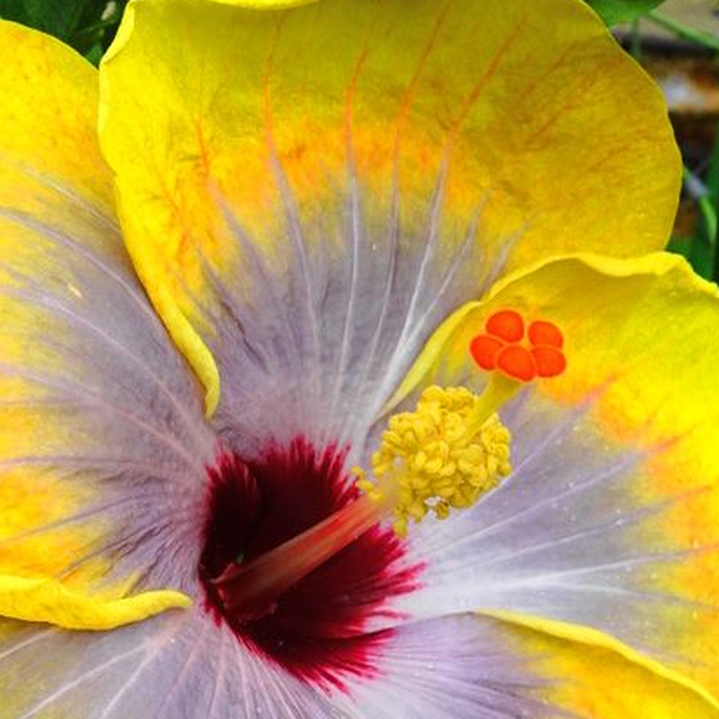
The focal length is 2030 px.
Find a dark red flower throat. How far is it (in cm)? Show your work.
Pixel: (322, 596)
Edge pixels: (227, 450), (361, 674)
Span in pixels = sqrt((361 - 227)**2 + (674 - 450)**2) = 261 px
Real span ~ 3.7 cm
Distance = focal length * real span / span in pixels = 2030 * 3.7 / 261 = 28.8 cm
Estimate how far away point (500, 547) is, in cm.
29.1
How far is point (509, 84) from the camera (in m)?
0.27
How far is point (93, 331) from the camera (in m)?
0.25
